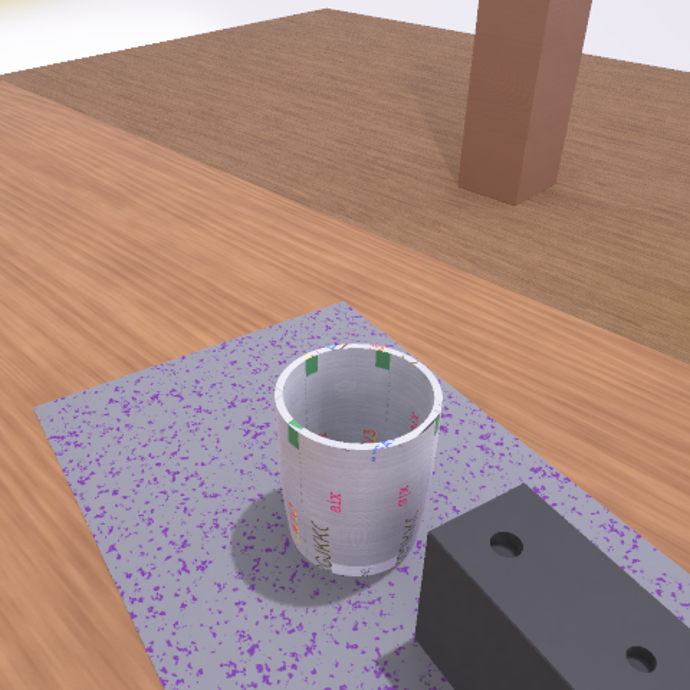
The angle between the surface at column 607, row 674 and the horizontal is 0°.
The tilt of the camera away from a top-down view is 55°.
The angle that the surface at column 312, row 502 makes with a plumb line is 2°.
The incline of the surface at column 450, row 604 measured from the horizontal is 90°.
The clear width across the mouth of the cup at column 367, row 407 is 6 cm.
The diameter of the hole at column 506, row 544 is 1 cm.
